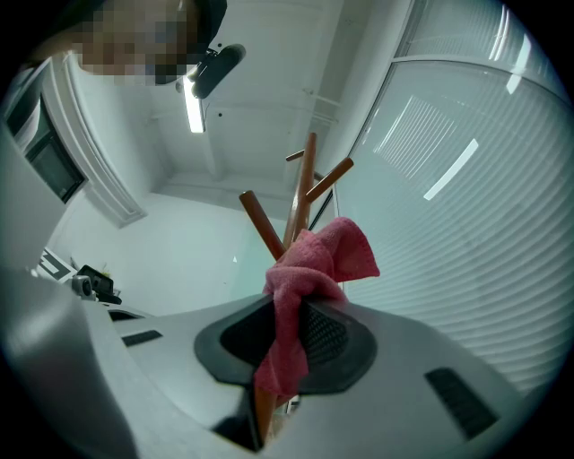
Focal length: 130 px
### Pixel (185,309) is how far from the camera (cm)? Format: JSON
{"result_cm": 106.0}

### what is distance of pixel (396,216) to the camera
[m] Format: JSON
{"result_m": 0.426}

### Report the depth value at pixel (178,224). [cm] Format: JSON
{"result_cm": 151.3}

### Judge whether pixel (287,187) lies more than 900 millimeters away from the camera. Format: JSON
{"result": true}

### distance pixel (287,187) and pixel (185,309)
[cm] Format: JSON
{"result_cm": 219.3}

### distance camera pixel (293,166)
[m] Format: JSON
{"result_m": 1.911}

